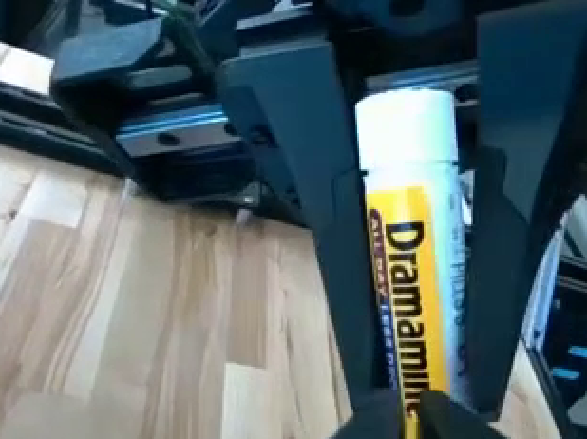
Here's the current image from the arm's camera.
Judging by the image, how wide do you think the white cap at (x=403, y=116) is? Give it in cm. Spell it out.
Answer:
two centimetres
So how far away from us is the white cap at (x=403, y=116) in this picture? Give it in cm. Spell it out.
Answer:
eleven centimetres
